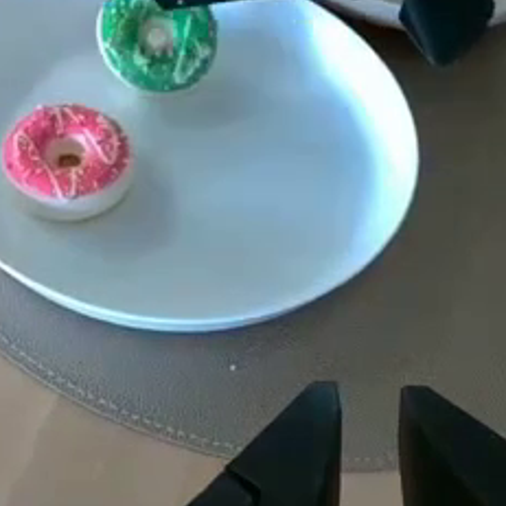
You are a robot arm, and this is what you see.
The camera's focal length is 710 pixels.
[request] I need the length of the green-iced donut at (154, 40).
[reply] ~5.1 cm
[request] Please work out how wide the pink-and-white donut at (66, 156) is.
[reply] ~4.7 cm
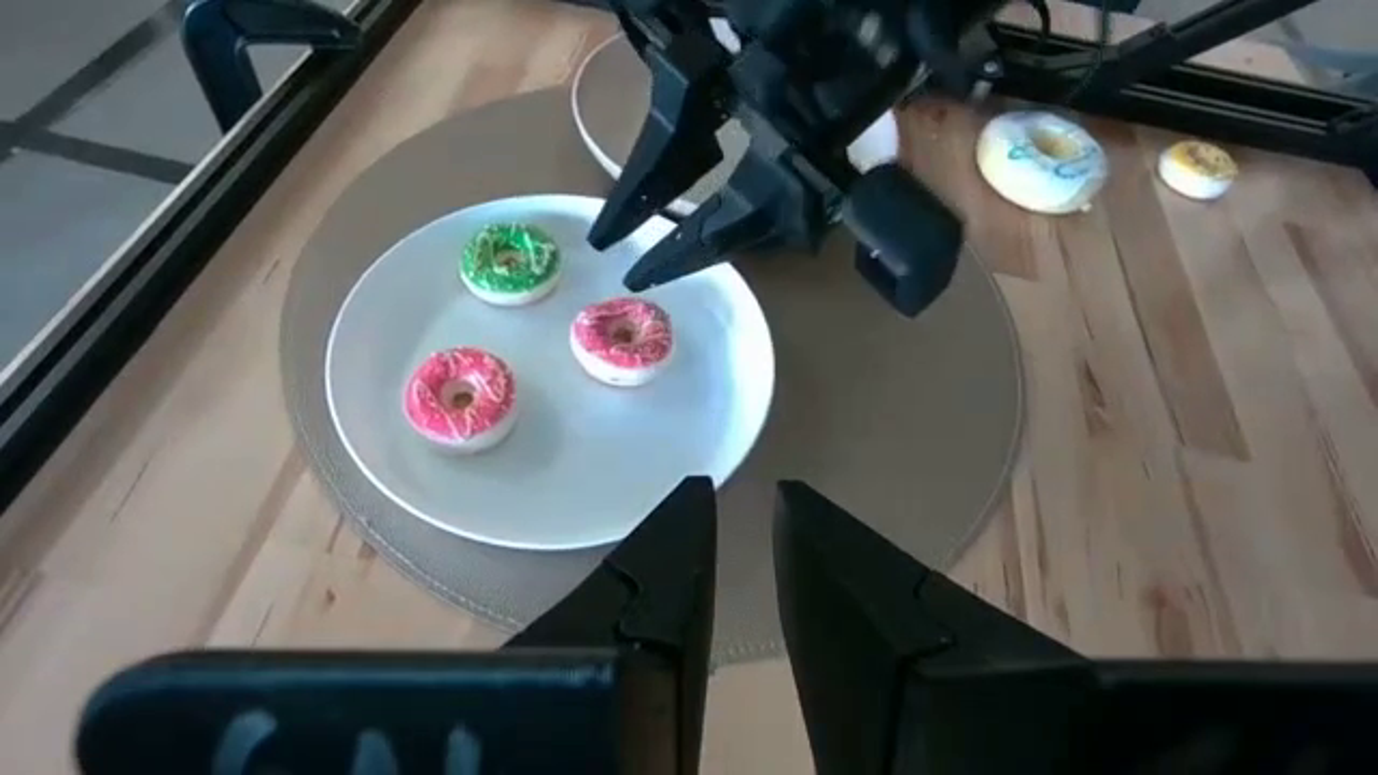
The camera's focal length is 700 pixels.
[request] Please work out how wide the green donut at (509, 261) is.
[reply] ~4.8 cm
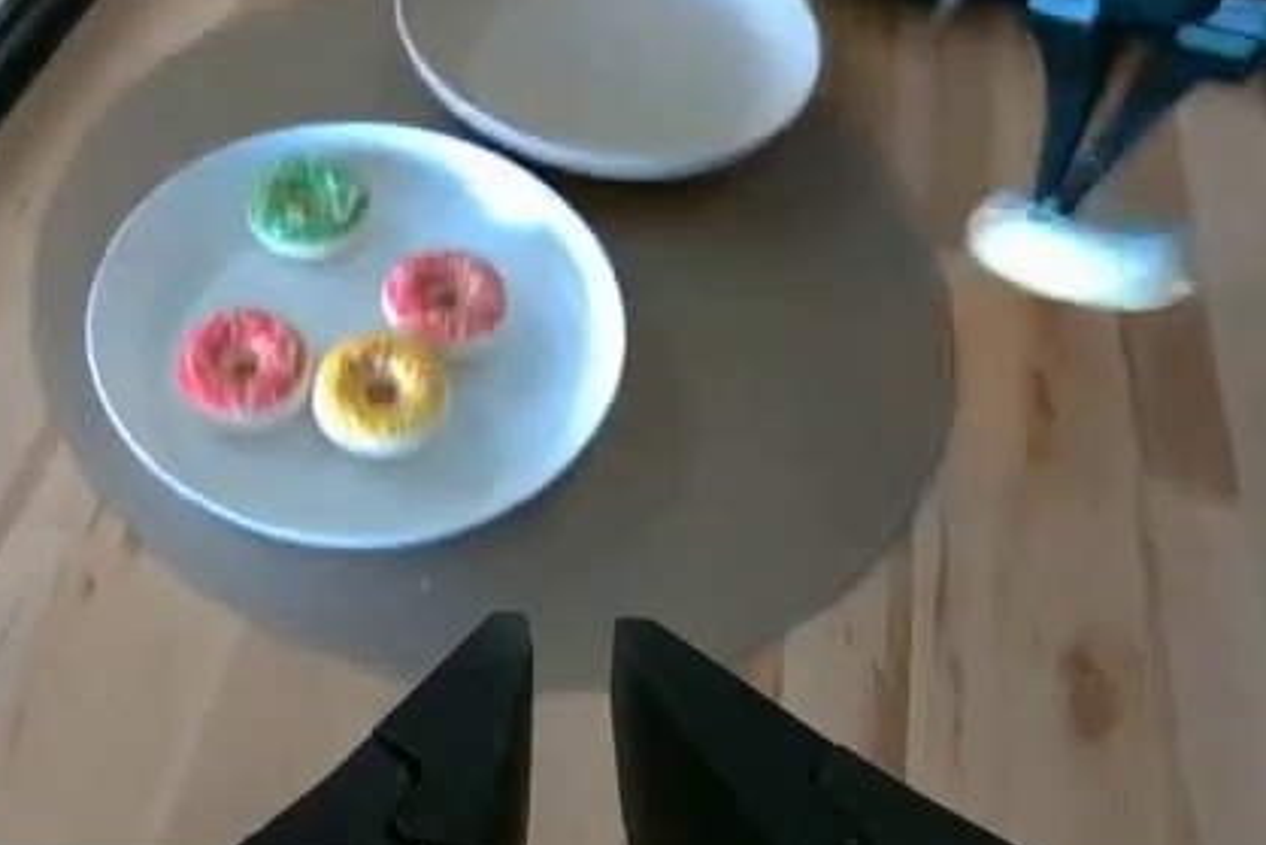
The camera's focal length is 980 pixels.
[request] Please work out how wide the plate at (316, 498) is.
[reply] ~20.0 cm
